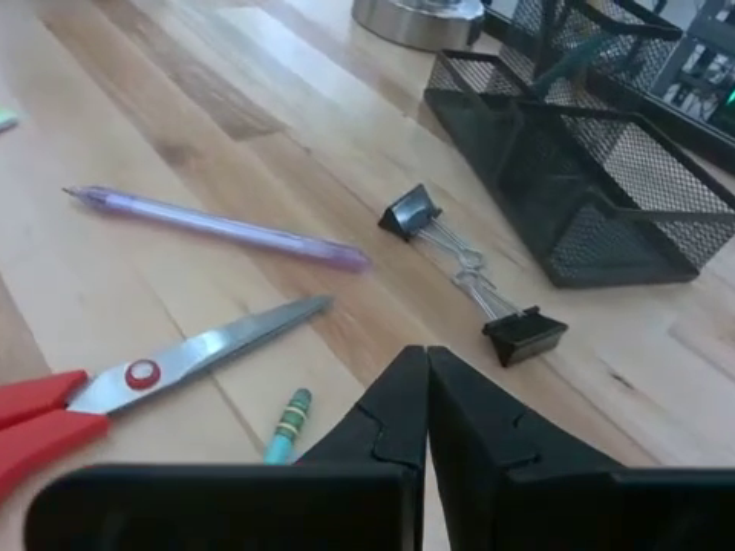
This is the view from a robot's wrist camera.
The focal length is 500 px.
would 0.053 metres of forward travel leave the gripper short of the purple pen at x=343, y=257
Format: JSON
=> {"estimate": true}
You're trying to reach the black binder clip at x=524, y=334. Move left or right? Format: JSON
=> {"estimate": "right"}
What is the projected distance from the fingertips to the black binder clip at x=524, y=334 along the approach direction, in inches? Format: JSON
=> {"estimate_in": 3.9}
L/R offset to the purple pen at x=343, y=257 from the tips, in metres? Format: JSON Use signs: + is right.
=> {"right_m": -0.027}
